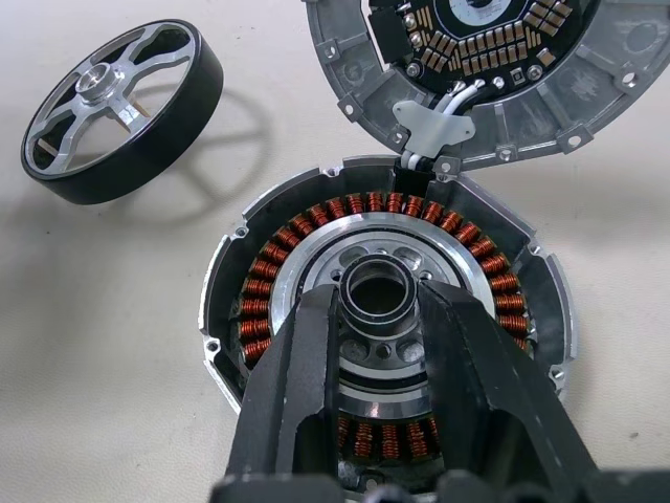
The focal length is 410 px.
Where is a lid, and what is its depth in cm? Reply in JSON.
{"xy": [555, 67], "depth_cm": 10.1}
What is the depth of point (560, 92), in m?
0.102
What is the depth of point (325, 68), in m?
0.118
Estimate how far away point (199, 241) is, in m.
0.158
